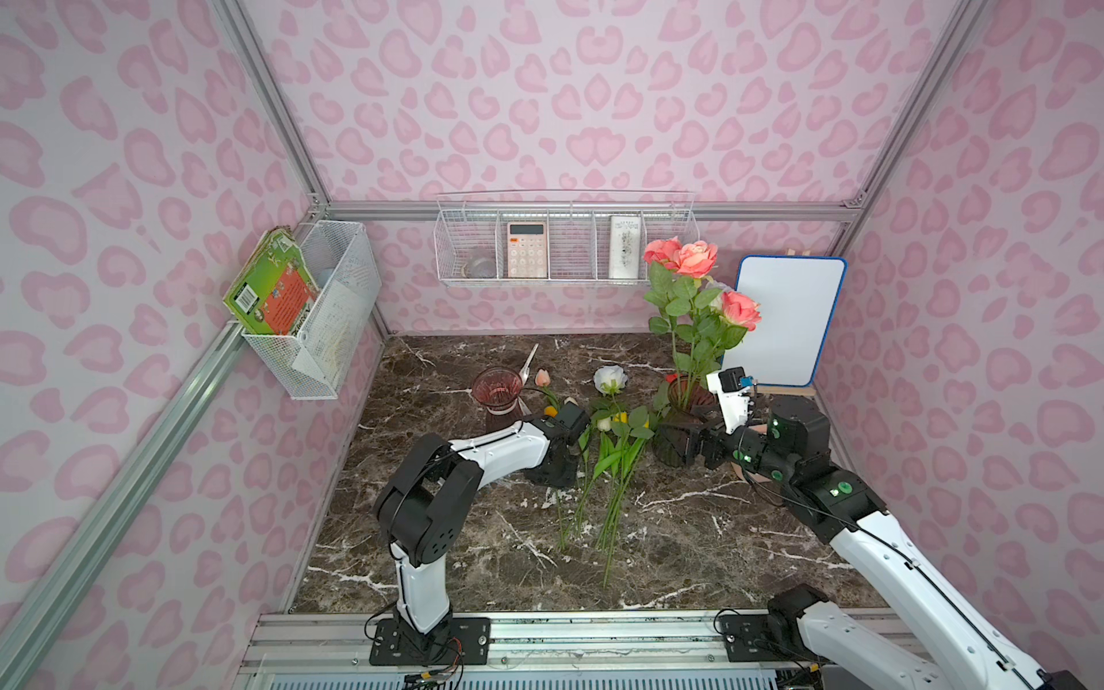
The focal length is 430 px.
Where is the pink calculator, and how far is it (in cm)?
(526, 241), 95.4 cm
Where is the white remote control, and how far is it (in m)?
(625, 239), 0.938 m
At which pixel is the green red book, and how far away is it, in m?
(272, 290), 0.728 m
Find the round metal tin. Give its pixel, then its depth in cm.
(480, 268), 95.0 cm
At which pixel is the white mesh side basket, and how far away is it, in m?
(314, 363), 0.735 m
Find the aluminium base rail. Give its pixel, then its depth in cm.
(670, 641), 76.0 cm
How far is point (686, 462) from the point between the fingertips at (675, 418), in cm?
10.2
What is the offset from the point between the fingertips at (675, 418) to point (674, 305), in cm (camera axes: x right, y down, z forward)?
0.6, -19.5, 3.4
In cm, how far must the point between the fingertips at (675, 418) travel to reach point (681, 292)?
21.5
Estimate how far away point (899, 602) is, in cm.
45.6
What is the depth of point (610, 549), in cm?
84.9
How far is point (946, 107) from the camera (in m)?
0.78
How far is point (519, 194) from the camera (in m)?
0.97
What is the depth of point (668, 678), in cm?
71.6
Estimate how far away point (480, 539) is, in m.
0.86
